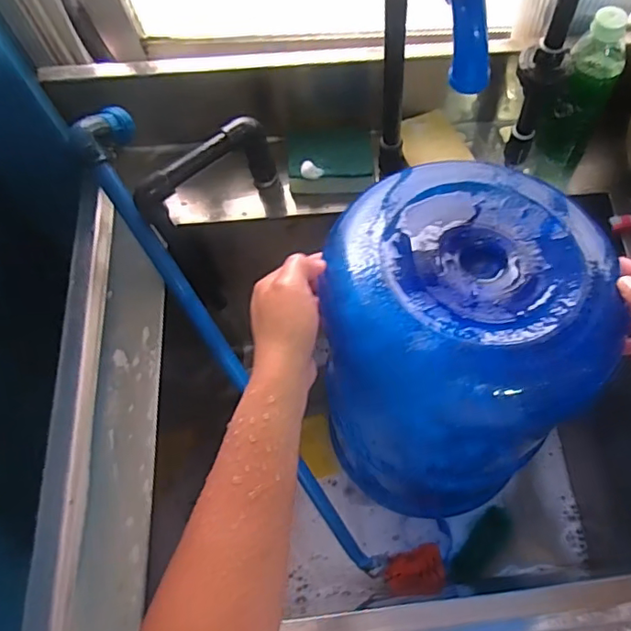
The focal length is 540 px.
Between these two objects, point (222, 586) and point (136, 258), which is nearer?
point (222, 586)

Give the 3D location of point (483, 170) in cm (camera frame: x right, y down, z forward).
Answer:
(15.1, -12.7, 46.7)

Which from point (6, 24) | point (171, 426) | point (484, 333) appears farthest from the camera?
point (6, 24)

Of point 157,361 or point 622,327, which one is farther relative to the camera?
point 157,361

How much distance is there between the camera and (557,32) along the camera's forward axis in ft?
1.60

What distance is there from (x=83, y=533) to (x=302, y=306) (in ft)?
1.06

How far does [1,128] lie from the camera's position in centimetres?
77.3

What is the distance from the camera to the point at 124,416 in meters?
0.57

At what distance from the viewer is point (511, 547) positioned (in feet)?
2.48

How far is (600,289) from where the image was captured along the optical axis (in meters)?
0.39

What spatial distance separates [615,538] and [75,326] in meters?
0.78

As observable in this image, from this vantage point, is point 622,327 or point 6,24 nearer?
point 622,327

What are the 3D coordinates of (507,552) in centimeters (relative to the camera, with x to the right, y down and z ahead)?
(29.4, 36.3, 75.3)

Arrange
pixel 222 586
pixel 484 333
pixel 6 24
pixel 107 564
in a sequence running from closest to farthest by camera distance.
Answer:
pixel 222 586 → pixel 484 333 → pixel 107 564 → pixel 6 24

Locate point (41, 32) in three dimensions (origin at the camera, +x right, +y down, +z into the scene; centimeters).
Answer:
(-29.2, -30.8, 68.0)

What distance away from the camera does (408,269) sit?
0.41 metres

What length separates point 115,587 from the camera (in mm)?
494

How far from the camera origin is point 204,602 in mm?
311

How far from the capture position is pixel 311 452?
2.749 ft

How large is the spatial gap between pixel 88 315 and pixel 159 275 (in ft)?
0.28

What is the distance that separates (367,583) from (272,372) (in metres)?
0.56

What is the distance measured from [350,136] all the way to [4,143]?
0.44 m

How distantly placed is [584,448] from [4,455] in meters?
0.84
